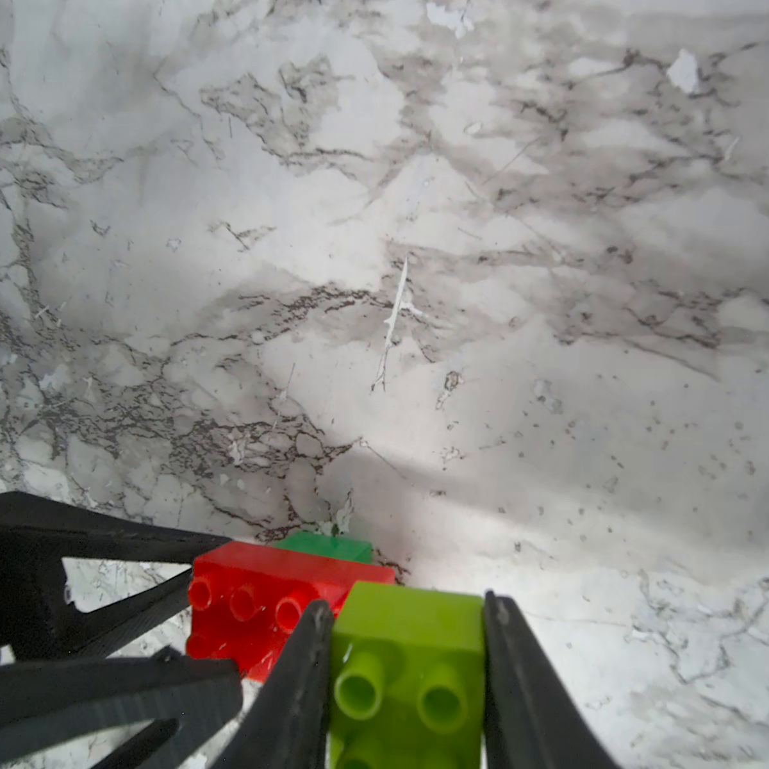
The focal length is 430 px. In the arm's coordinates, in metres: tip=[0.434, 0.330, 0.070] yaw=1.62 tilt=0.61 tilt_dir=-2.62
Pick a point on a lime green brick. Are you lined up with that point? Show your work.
Lime green brick: at (405, 636)
Going straight down, the gripper lands at: (401, 628)
Gap right in the picture ≈ 0.006 m
Gap up in the picture ≈ 0.007 m
Picture right, in the arm's axes = (cos(yaw), sin(yaw)) = (cos(1.62), sin(1.62)) = (-0.049, 0.999)
Picture up, in the arm's axes = (-sin(yaw), cos(yaw)) = (-0.999, -0.049)
Move = gap right × picture right + gap up × picture up = 0.006 × (-0.049, 0.999) + 0.007 × (-0.999, -0.049) = (-0.007, 0.006) m
Goal = tip + move = (0.434, 0.330) + (-0.007, 0.006) = (0.427, 0.336) m
Length of the move = √((-0.007)² + 0.006²) = 0.009 m
Lined up (within 0.02 m)? 0.009 < 0.02, so yes
